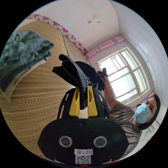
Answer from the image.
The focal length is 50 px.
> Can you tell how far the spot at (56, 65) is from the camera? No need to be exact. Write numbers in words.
Thirty-eight centimetres.
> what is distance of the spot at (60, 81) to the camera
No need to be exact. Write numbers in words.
Thirty-five centimetres.
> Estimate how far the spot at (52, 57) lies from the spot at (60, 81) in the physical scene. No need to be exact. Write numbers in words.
Twenty-six centimetres.
